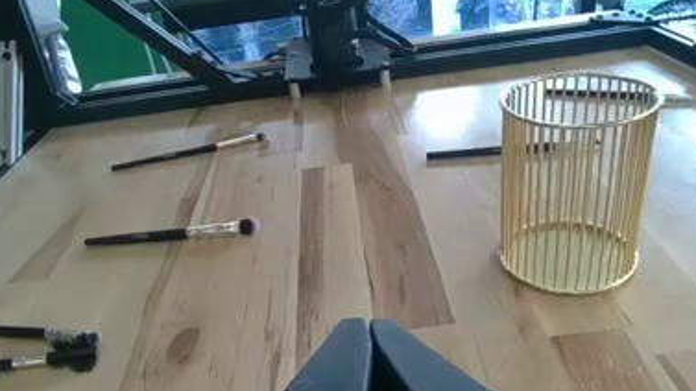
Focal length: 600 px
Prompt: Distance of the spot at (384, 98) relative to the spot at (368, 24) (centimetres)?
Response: 13 cm

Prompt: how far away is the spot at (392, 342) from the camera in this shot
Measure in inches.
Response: 4 in

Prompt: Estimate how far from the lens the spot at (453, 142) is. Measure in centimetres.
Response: 54 cm

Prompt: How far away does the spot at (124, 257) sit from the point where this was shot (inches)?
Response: 17 in

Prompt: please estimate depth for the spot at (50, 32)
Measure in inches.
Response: 28 in

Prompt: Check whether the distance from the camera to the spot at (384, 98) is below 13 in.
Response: no

